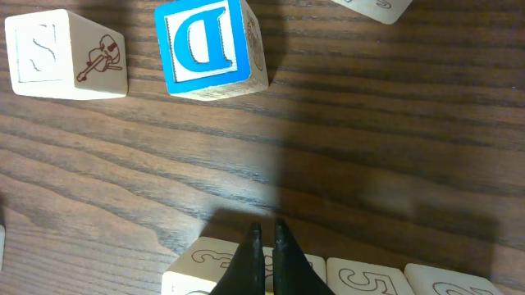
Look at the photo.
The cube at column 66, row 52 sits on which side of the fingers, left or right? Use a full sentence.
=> To reach the cube at column 66, row 52, the hand has to go left.
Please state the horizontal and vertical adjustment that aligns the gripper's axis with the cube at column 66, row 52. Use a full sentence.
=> The in-plane displacement from the gripper axis to the cube at column 66, row 52 amounts to 72 mm to the left and 62 mm up.
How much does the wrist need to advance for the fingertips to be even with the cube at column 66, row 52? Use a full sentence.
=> The gripper's remaining advance to be level with the cube at column 66, row 52 is 31 mm.
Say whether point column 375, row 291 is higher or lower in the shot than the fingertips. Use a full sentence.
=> Point column 375, row 291 is lower in the shot.
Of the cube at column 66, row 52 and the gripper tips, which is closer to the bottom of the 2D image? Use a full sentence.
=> The gripper tips are closer to the bottom edge than the cube at column 66, row 52.
